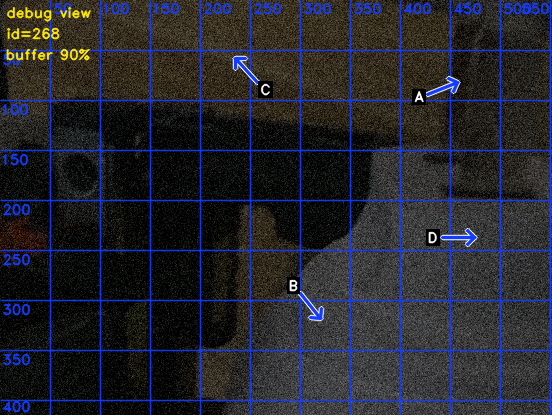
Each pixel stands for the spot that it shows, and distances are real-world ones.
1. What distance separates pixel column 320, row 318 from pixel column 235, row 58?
388 mm
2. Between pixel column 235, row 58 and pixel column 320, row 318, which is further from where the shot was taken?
pixel column 235, row 58
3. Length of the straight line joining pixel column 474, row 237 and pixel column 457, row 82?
23 mm
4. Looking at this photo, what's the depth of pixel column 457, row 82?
85 mm
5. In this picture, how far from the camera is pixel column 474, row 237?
70 mm
